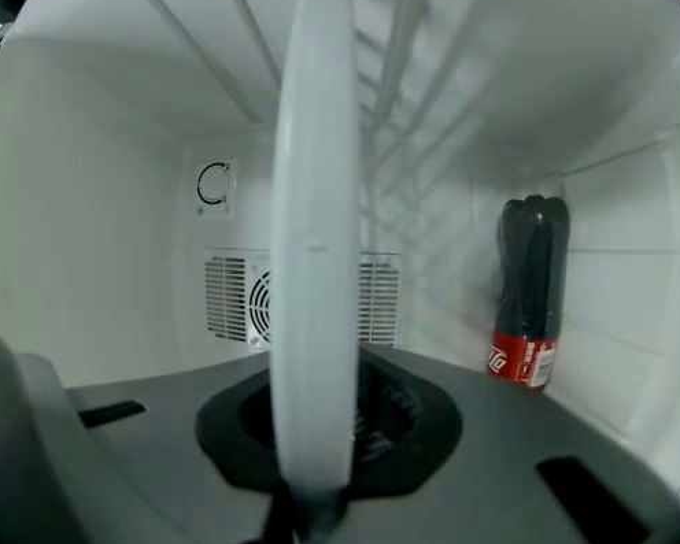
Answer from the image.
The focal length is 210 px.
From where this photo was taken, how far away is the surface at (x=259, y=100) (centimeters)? Looks like 12 cm.
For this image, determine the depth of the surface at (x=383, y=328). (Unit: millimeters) 181 mm.
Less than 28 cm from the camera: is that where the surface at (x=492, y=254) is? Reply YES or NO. YES
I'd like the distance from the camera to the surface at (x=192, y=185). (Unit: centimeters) Roughly 17 cm from the viewpoint.
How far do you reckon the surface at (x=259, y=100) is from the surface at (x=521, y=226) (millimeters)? I'd say 230 mm.
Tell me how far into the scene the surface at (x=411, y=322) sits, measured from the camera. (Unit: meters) That's 0.18 m.
